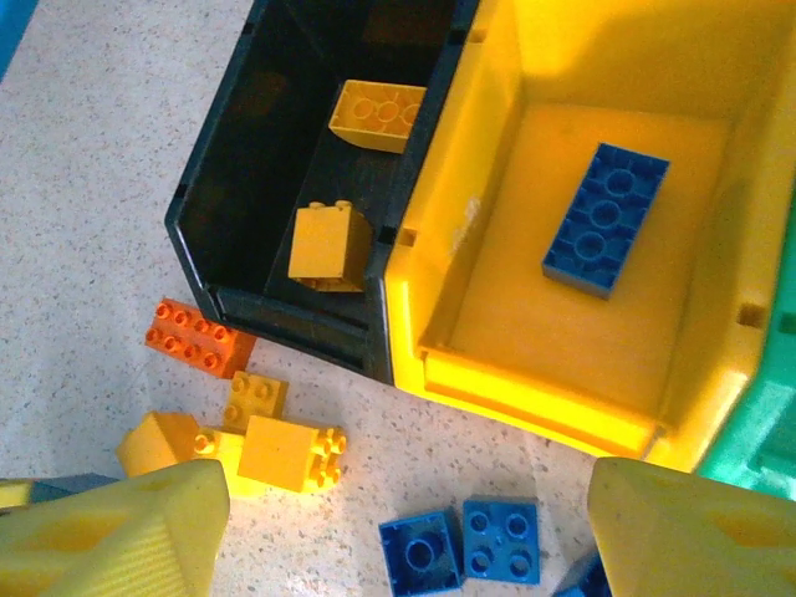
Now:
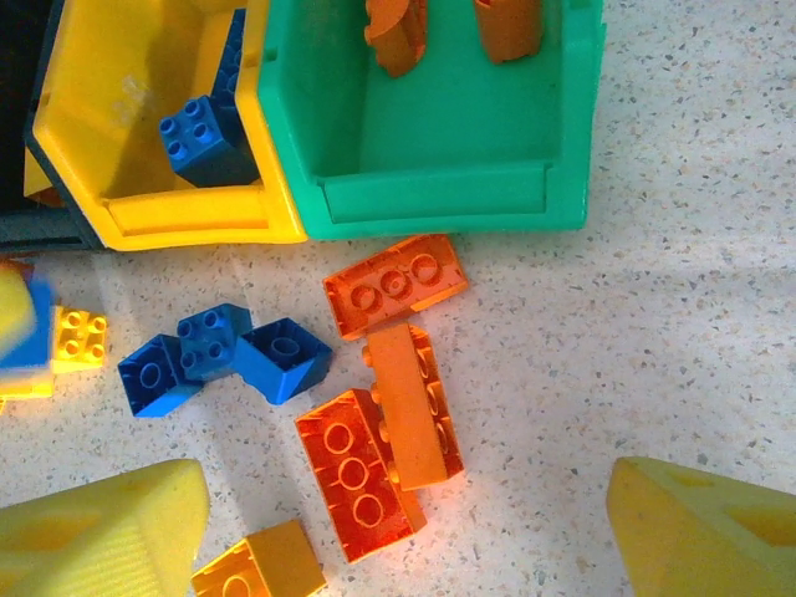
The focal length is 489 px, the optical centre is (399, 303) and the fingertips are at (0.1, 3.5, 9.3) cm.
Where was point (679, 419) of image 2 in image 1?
out of view
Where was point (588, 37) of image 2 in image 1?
out of view
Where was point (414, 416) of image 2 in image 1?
out of view
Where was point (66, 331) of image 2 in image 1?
[318, 457]
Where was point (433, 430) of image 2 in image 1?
out of view
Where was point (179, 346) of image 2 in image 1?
[461, 534]
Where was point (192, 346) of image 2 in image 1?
[486, 548]
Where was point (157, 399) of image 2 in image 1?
[427, 591]
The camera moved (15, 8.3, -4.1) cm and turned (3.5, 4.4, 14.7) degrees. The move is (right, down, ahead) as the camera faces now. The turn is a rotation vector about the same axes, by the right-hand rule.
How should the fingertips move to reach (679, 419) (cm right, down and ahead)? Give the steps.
Match in image 1: out of view, so can't triangulate
Depth ~ 18.8 cm
Right of the camera = (x - centre x) * depth / focal length = (679 - 399) * 18.8 / 489 = 10.8 cm
Down from the camera = (y - centre y) * depth / focal length = (419 - 303) * 18.8 / 489 = 4.5 cm
From the fingertips = (right, down, depth) - fingertips = (10.8, 4.5, 18.8) - (0.1, 3.5, 9.3) = (10.7, 1.0, 9.5) cm
Between the fingers? no
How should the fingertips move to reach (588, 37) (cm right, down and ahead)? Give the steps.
Match in image 1: out of view, so can't triangulate
Depth ~ 15.0 cm
Right of the camera ~ 5.9 cm
Down from the camera ~ -8.3 cm
From the fingertips = (right, down, depth) - fingertips = (5.9, -8.3, 15.0) - (0.1, 3.5, 9.3) = (5.8, -11.8, 5.7) cm
Between the fingers? no
